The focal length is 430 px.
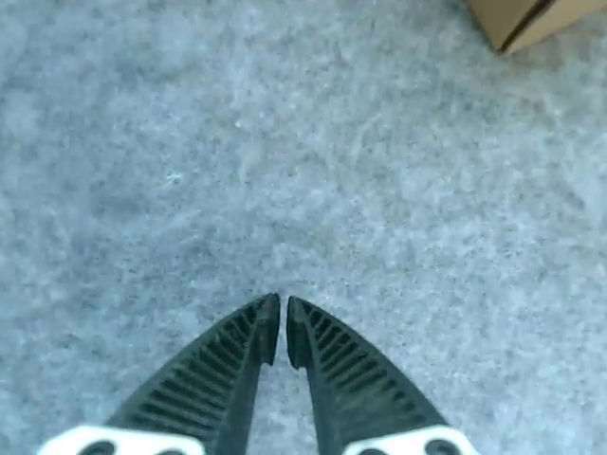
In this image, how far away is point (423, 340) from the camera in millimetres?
138

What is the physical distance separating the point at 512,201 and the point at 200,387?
4.49 inches

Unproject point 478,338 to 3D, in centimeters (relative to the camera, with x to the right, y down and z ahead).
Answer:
(5.3, 3.6, 13.8)

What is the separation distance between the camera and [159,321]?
0.135m

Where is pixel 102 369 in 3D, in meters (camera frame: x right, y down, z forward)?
(-0.065, 0.044, 0.132)

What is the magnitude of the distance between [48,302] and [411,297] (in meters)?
0.115

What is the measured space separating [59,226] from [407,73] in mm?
126

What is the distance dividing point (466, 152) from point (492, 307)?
0.173 ft

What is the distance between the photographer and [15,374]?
131 mm

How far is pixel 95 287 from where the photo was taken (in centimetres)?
13.6

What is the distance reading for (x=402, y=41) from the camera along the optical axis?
0.148m

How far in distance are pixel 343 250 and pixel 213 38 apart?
0.085 meters

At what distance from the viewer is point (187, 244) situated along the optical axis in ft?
0.456

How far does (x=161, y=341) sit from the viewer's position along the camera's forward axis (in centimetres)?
13.4

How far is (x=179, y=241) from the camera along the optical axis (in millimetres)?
139

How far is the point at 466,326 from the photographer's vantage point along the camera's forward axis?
139 mm

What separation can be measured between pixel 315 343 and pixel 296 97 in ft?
0.273

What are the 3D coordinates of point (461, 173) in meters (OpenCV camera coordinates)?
(0.050, -0.018, 0.145)
